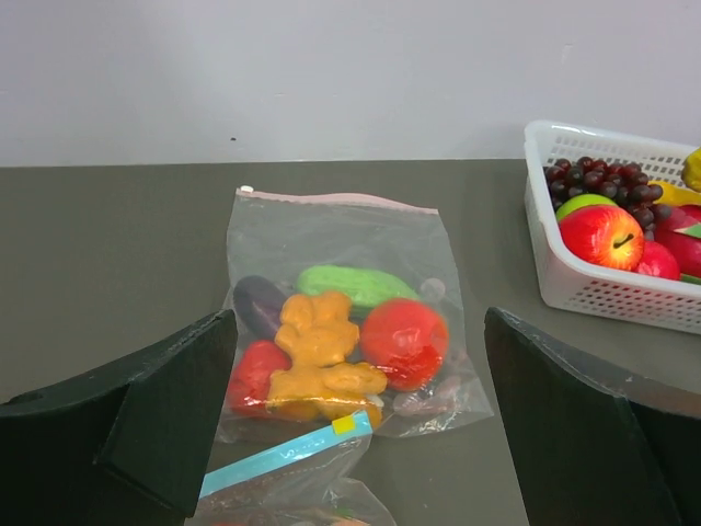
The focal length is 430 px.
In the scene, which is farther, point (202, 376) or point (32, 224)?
point (32, 224)

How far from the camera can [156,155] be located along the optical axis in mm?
565

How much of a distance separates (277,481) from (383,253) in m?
0.240

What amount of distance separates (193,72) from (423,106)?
29.4 centimetres

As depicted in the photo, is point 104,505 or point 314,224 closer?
point 104,505

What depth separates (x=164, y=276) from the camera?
17.82 inches

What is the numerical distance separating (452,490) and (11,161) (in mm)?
634

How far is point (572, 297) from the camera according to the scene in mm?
444

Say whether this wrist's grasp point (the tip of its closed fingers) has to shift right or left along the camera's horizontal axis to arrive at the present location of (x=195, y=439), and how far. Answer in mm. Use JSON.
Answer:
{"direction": "left", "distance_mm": 44}

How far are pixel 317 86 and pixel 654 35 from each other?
448 millimetres

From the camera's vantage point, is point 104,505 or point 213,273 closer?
point 104,505

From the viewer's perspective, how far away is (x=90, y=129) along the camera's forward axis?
1.718 feet

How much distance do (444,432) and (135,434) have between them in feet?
1.110

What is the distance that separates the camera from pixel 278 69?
50.9 cm

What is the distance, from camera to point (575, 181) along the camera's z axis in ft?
1.698

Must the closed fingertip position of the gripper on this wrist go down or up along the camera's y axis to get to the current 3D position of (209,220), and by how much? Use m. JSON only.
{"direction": "up", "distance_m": 0.071}

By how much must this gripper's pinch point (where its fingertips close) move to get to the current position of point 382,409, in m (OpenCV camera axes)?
(0.020, 0.097, 0.193)

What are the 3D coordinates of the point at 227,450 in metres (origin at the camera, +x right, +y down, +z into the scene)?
(-0.105, 0.153, 0.347)

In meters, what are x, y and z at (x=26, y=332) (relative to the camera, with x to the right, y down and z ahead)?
(-0.307, 0.064, 0.395)

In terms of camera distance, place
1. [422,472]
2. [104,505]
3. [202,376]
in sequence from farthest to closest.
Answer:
[422,472], [202,376], [104,505]

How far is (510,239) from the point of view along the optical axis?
21.64 inches

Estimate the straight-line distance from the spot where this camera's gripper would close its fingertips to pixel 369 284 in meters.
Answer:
0.268

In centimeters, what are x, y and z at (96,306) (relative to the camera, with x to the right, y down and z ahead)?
(-25.7, 4.2, 42.1)

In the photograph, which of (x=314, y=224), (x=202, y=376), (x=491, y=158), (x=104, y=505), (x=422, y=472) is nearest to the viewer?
(x=104, y=505)

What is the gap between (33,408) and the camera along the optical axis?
62 millimetres

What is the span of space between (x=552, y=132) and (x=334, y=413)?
0.448m

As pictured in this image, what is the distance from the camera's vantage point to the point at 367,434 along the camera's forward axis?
295mm
